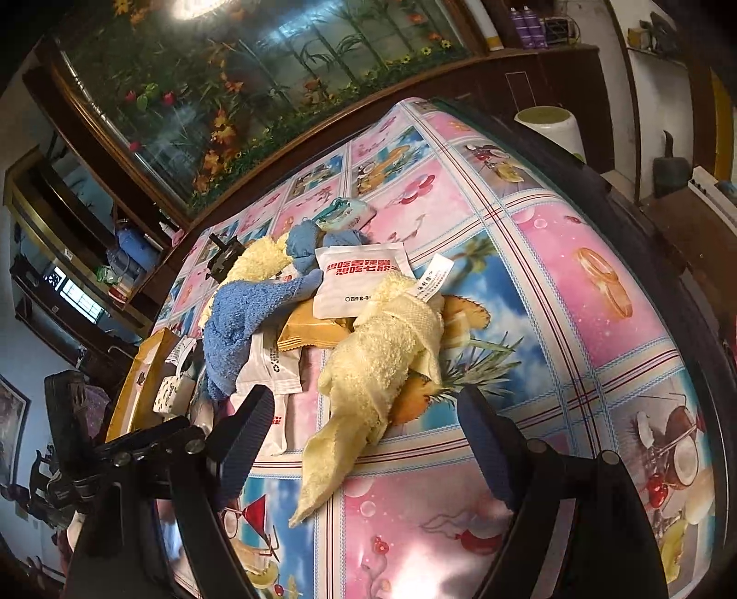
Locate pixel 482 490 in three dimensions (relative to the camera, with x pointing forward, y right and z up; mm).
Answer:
(110, 57, -86)

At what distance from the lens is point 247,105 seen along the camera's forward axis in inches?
39.01

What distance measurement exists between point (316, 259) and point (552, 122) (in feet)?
3.475

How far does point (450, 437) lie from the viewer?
5.37 inches

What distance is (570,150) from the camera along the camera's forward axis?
0.717 meters

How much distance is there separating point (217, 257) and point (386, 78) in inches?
46.85

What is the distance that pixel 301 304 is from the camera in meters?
0.216

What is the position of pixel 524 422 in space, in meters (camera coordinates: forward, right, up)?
(0.116, 0.078, -0.054)

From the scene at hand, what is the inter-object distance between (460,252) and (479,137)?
0.186 meters

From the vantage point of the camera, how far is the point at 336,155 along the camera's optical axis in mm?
538

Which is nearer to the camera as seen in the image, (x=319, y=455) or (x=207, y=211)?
(x=319, y=455)

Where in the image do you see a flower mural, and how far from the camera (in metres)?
(240, 87), 0.910 metres

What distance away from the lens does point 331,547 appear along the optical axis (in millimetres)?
126

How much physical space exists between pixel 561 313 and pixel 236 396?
26.0 centimetres

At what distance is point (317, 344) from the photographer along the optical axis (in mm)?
211

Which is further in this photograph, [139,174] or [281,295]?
[139,174]

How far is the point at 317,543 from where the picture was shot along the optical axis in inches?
5.15

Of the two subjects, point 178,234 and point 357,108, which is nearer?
point 357,108
